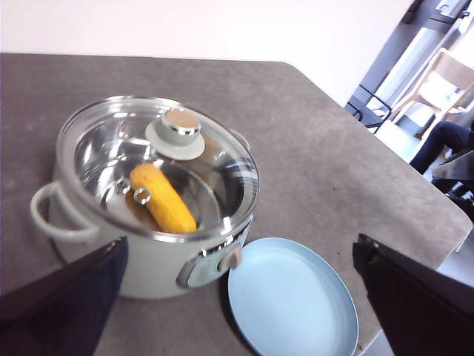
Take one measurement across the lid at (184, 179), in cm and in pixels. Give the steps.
Actual size ~ 23.7 cm
Opposite edges: (62, 128), (252, 208)
Size in pixels = sqrt((252 - 62)**2 + (208 - 128)**2) = 206 px
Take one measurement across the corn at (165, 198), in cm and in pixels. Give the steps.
Actual size ~ 4.1 cm
Opposite edges: (149, 210), (176, 191)
Size in pixels = sqrt((176 - 149)**2 + (210 - 191)**2) = 33 px
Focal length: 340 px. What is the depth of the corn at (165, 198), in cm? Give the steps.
Distance from the camera = focal length * actual size / size in pixels = 340 * 4.1 / 33 = 42.2 cm
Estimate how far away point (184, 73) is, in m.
0.87
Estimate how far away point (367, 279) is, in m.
0.12
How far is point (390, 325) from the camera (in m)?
0.11
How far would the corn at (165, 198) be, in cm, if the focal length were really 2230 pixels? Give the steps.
Distance from the camera = focal length * actual size / size in pixels = 2230 * 4.1 / 33 = 277.1 cm
